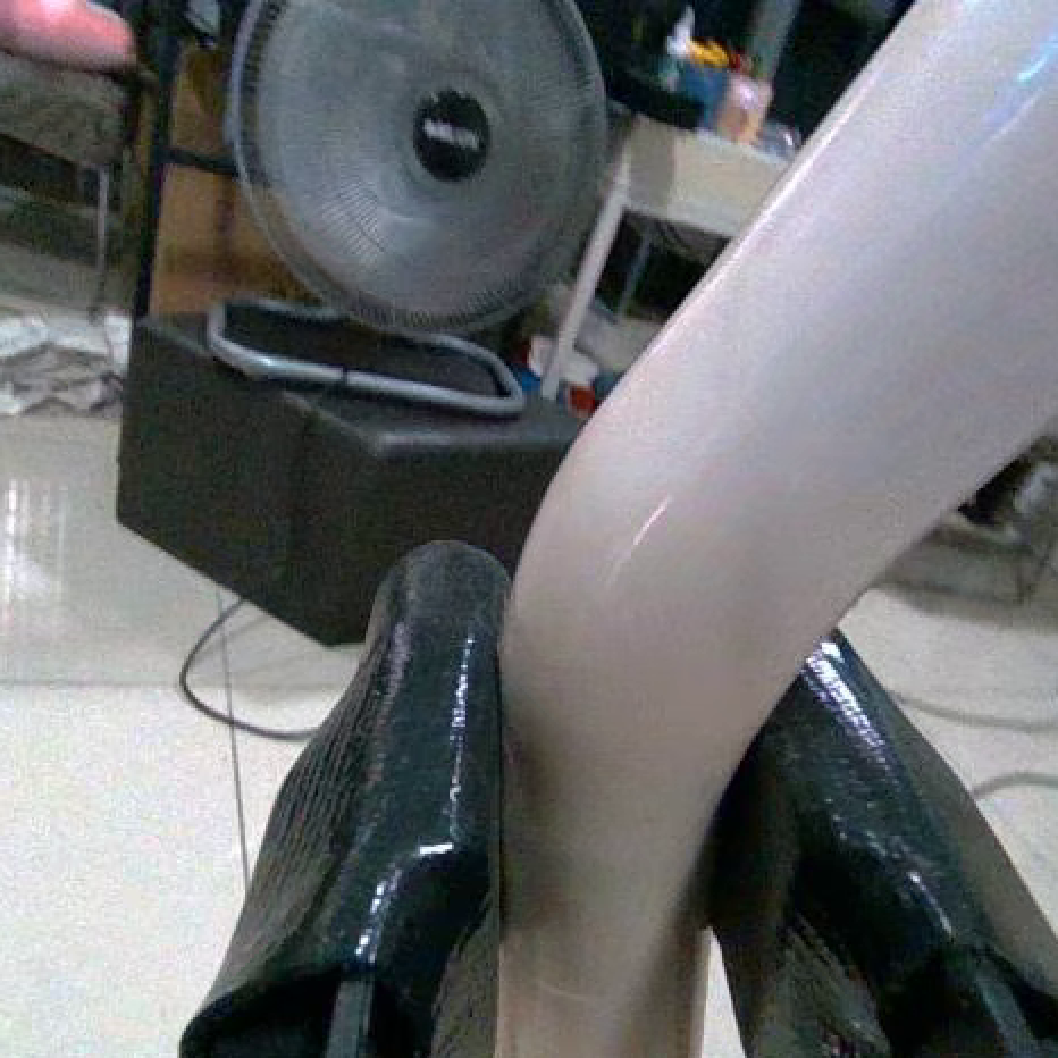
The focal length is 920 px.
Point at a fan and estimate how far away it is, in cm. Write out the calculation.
Pixel: (416, 162)
Edge pixels: (242, 183), (588, 213)
Span in pixels = √((588 − 242)² + (213 − 183)²) = 347 px
True span ≈ 39.2 cm
Depth = focal length × true span / span in pixels = 920 × 39.2 / 347 = 103.9 cm
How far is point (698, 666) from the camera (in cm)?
6.1
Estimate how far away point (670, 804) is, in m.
0.067
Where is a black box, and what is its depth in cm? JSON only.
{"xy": [341, 489], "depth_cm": 100.4}
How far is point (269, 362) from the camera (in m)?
0.997
